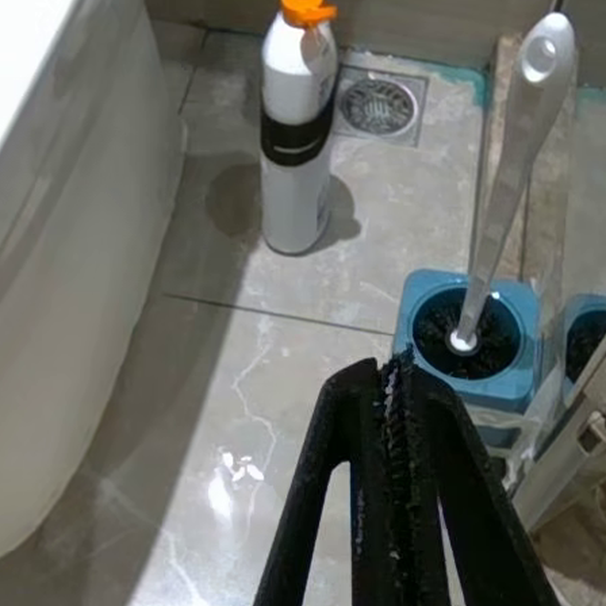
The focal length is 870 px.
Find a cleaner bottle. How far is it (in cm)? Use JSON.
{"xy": [298, 95], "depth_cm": 67.7}
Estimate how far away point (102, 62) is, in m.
0.48
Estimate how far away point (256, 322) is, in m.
0.82
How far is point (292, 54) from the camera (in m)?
0.65
